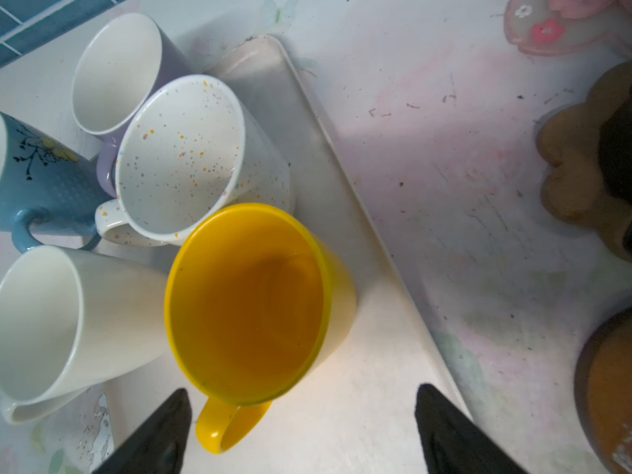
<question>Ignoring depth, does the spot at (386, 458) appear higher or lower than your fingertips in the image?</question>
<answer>lower</answer>
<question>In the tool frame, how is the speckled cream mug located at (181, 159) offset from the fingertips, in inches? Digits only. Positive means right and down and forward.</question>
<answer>[-3, -2, +5]</answer>
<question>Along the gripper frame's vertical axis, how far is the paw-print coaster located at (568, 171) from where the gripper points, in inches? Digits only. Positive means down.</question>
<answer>-2</answer>
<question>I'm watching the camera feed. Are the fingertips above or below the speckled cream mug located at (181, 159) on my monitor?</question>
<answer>below</answer>
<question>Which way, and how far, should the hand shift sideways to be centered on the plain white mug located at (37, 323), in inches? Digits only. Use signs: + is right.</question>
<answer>-7</answer>
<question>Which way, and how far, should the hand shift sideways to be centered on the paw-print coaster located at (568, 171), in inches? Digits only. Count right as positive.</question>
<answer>+7</answer>
